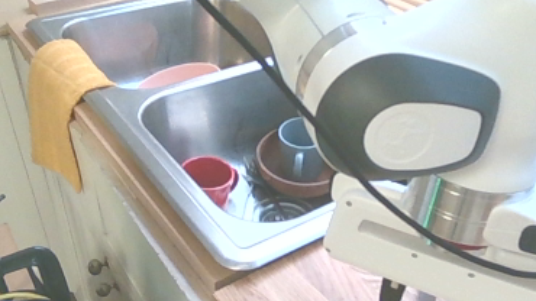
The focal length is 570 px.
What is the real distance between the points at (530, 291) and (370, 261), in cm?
12.2
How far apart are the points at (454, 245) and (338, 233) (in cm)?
9.9
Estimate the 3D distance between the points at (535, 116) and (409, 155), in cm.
8.3
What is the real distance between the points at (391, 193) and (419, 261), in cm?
5.8
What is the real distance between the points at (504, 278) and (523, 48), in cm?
18.5
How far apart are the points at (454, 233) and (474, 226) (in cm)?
1.5
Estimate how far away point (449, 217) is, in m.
0.395
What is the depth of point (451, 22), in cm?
32.8
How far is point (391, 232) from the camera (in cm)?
45.9
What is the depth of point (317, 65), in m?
0.345
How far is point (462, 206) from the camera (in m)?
0.387
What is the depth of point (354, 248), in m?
0.481
